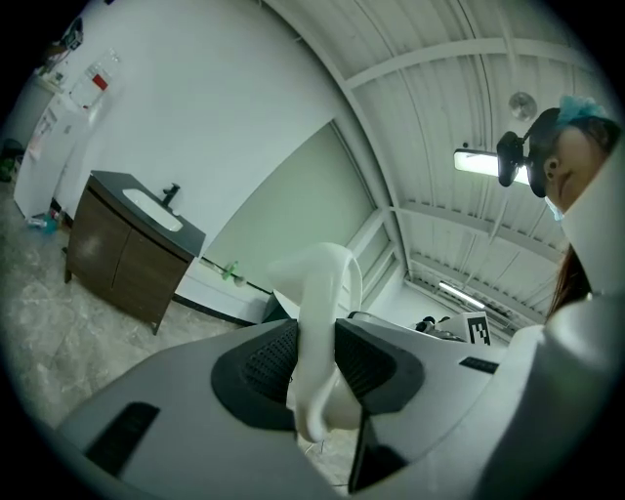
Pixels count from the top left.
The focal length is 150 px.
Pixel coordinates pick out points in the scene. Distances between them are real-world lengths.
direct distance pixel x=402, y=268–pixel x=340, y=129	3.753 m
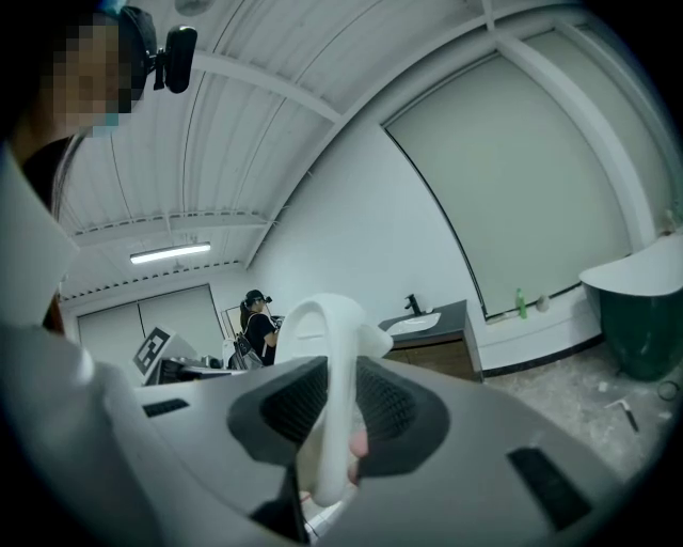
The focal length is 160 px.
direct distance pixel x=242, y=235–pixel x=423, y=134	3.030 m
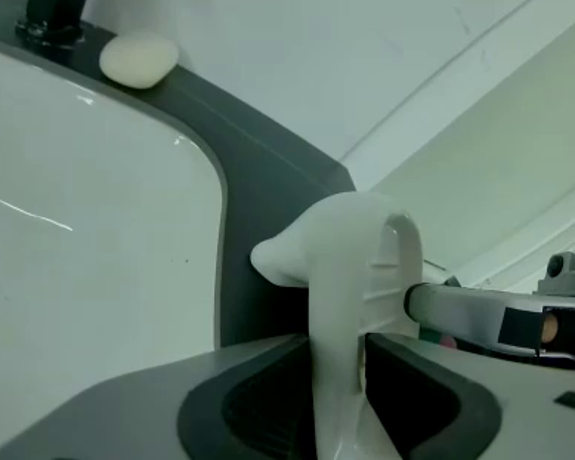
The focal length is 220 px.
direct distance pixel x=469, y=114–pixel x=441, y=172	0.201 m
